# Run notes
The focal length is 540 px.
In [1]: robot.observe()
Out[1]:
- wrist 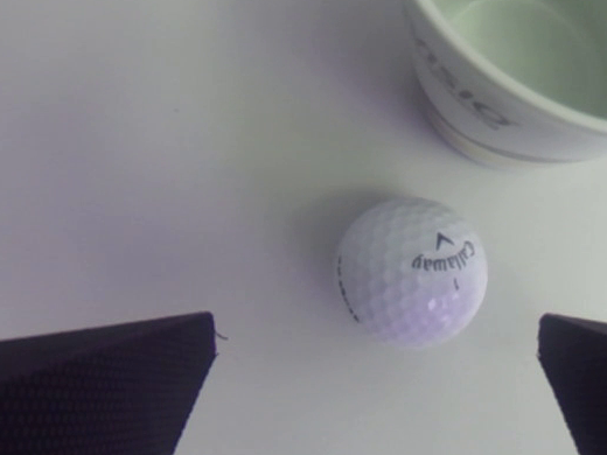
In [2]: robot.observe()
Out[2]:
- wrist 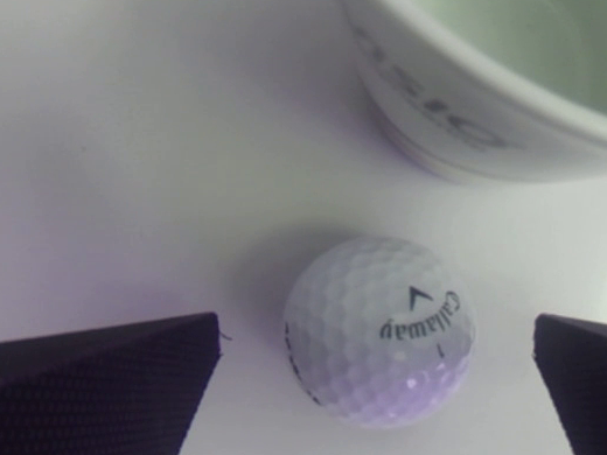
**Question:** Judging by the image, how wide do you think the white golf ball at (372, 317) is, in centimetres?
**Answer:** 3.7cm

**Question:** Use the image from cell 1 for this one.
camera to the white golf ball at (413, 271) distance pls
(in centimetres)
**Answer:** 13.1cm

